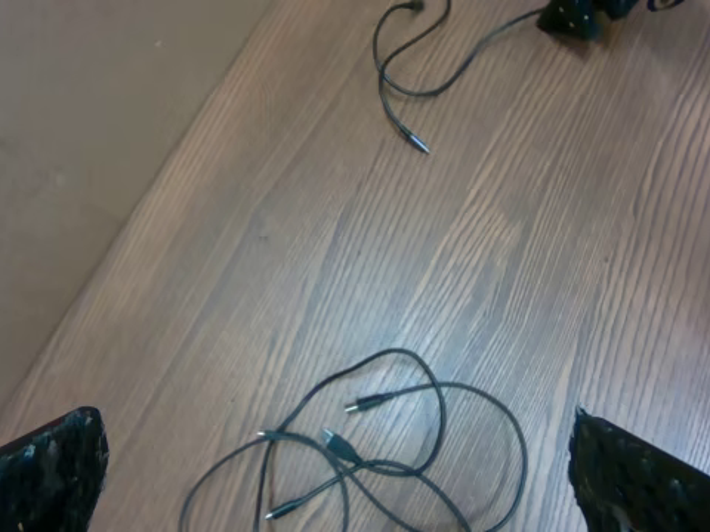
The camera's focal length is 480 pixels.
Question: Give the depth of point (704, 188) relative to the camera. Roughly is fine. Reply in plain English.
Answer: Its depth is about 51 cm.

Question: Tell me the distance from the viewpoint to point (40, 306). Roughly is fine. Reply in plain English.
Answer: About 55 cm from the camera.

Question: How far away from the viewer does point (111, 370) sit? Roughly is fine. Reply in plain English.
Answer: 55 cm, roughly.

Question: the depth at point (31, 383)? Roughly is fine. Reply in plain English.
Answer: It's 56 cm away.

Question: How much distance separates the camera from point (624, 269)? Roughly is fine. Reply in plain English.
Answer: About 50 cm from the camera.

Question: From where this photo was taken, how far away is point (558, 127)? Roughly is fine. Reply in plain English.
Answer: It's about 56 cm away.

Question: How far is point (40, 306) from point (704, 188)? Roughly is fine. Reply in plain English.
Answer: About 75 cm apart.

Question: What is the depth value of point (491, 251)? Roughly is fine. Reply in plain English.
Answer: Estimated at 52 cm.

